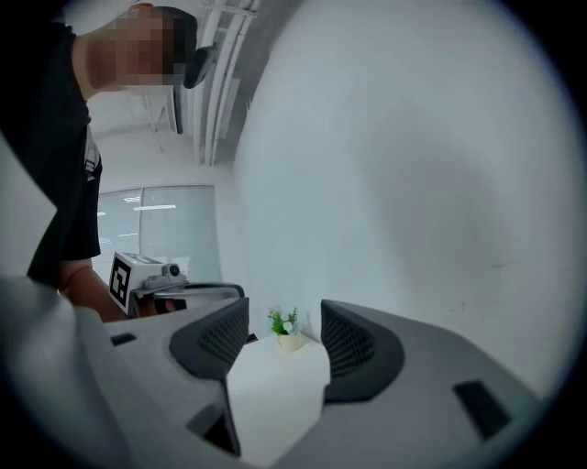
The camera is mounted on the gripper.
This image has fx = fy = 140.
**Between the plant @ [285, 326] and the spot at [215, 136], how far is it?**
roughly 201.3 centimeters

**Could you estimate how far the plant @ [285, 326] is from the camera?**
roughly 48.9 centimeters

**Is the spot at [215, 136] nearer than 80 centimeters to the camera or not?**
no

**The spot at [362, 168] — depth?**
roughly 32.8 centimeters

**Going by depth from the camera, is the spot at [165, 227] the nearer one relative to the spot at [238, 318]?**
no

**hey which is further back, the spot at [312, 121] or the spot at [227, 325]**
the spot at [312, 121]

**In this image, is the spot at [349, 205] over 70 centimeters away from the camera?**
no

